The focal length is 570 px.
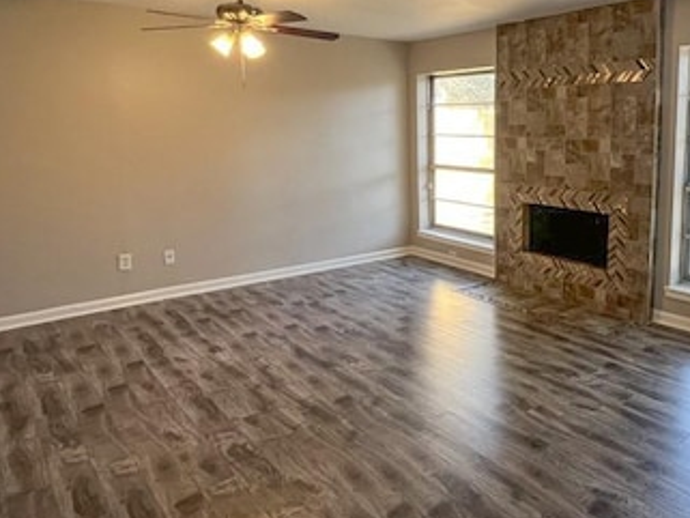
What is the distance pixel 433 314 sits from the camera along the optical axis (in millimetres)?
4754

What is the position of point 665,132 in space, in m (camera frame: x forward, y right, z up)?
(3.81, 2.43, 0.95)

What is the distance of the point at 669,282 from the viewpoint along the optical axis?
402cm

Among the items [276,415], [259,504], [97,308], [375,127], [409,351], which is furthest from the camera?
[375,127]

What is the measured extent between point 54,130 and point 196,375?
2.39 meters

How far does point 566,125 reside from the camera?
455 centimetres

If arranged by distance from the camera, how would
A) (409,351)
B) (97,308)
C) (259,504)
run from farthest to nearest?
(97,308) → (409,351) → (259,504)

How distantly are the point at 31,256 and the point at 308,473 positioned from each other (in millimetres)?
3340

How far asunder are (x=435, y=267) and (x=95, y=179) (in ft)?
10.8

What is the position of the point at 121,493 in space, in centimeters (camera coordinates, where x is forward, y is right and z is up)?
(286, -89, -97)

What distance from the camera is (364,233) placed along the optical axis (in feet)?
21.6

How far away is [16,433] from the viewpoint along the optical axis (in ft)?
11.4

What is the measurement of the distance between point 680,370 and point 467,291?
7.43ft

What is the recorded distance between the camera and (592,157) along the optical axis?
4.36 m

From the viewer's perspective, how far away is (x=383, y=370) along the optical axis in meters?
3.77

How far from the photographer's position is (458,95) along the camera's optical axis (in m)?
6.13

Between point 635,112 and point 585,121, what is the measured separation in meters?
0.48

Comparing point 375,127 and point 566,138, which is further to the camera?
point 375,127

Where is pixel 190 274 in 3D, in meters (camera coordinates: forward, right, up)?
(5.75, -1.33, -0.09)

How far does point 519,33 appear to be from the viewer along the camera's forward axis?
4845 mm

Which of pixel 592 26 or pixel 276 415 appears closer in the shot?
pixel 276 415

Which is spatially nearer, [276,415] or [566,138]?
[276,415]

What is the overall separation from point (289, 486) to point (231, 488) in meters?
0.25
